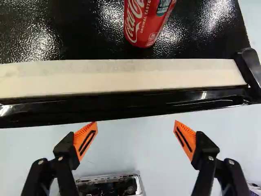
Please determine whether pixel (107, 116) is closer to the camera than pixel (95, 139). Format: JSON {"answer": true}
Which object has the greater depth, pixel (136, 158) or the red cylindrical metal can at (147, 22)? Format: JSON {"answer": "pixel (136, 158)"}
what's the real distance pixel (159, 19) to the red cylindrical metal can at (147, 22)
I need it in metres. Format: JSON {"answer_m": 0.013}
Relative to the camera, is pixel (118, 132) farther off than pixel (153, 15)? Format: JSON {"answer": true}
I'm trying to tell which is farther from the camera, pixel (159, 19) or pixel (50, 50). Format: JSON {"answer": "pixel (50, 50)"}
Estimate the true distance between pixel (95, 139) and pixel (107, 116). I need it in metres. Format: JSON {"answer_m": 0.838}
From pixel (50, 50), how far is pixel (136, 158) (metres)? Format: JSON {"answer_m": 0.985}
